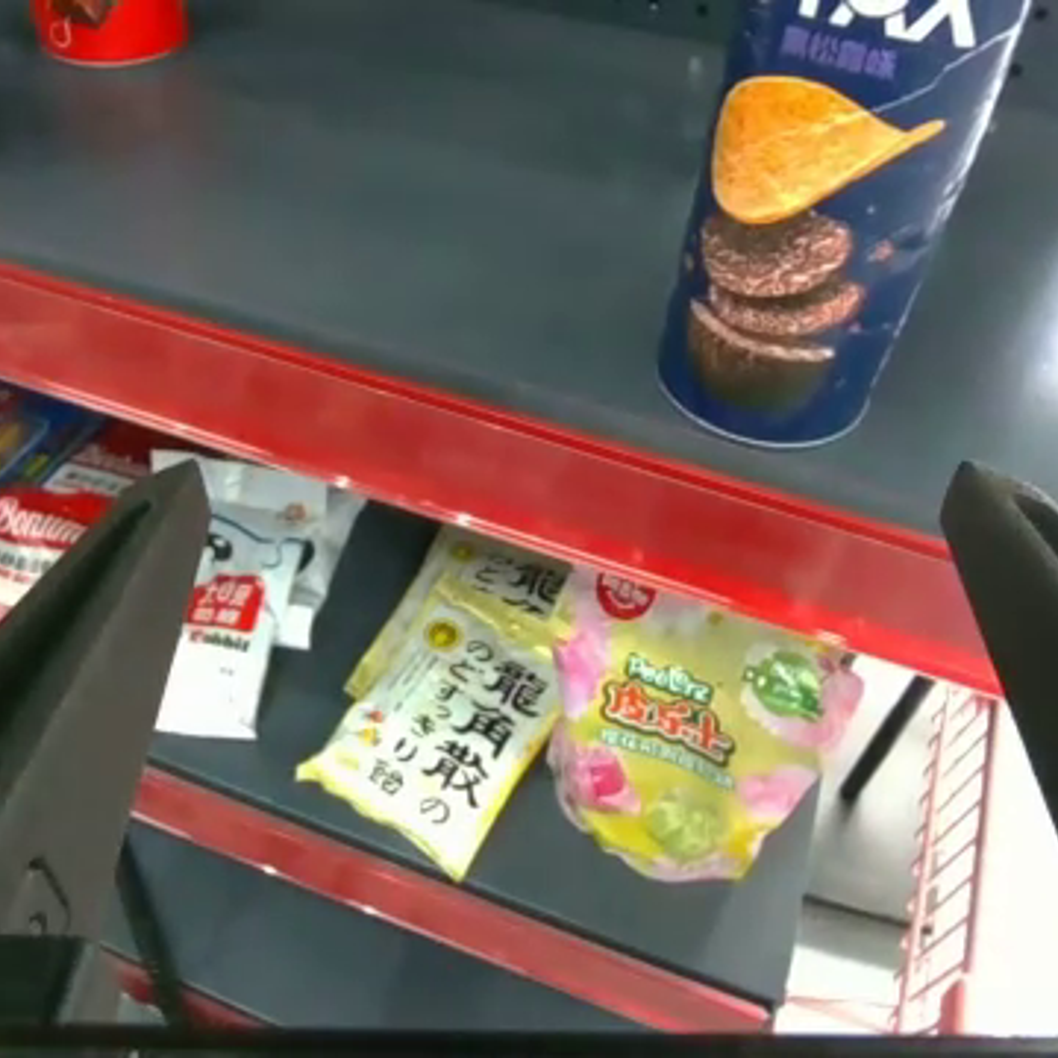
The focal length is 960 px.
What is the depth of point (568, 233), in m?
0.35
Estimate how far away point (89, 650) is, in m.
0.09
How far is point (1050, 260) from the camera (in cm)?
35.6
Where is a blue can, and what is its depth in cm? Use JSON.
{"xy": [830, 207], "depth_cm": 22.1}
